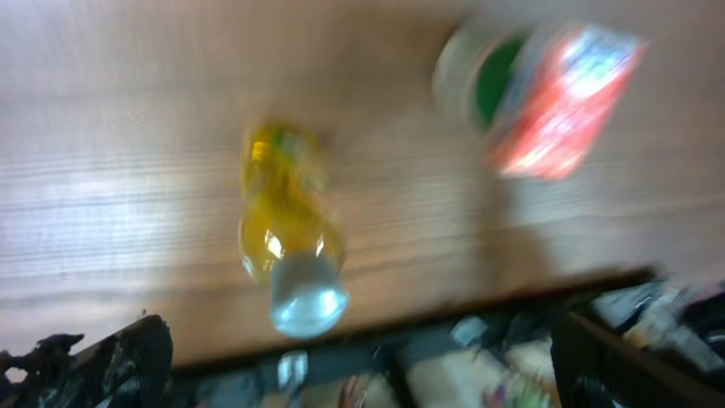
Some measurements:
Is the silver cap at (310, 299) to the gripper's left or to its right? left
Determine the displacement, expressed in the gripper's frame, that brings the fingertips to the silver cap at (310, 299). left by 2.0 cm / down by 2.6 cm / forward by 4.4 cm
